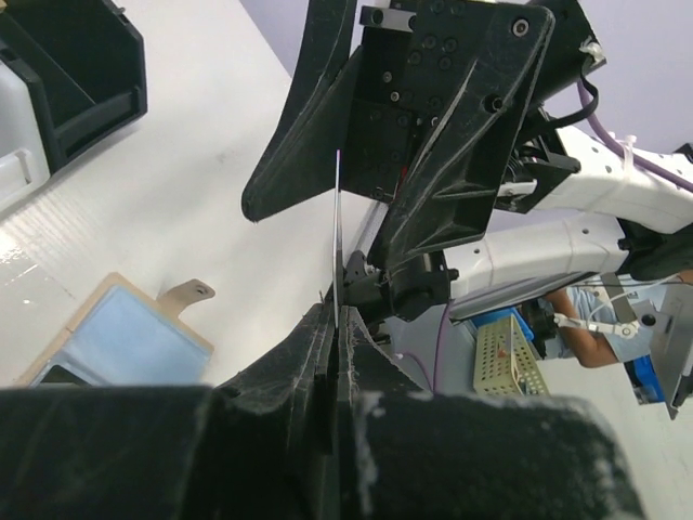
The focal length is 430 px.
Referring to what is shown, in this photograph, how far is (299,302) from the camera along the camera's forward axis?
492 millimetres

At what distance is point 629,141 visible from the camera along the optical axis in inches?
14.46

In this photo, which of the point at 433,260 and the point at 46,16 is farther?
the point at 433,260

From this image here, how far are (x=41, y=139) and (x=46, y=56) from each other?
128 millimetres

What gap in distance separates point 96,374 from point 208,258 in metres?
0.151

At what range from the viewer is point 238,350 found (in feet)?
1.290

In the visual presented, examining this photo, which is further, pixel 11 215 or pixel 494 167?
pixel 11 215

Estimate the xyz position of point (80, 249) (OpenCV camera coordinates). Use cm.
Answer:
(-19.9, -1.1, 30.8)

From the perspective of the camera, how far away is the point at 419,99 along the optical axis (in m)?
0.206

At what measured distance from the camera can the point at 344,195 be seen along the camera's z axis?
69.5 centimetres

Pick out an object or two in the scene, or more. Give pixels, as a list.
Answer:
- card (337, 233)

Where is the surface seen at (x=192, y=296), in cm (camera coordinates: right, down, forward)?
(-12.7, 2.5, 33.7)

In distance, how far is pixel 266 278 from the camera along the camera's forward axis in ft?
1.513

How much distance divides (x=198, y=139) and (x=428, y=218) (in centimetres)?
36.1

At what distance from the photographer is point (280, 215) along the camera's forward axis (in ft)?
1.721

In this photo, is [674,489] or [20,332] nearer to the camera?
[20,332]

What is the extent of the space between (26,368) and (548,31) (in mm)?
329

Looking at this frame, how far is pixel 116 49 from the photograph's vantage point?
0.327 metres
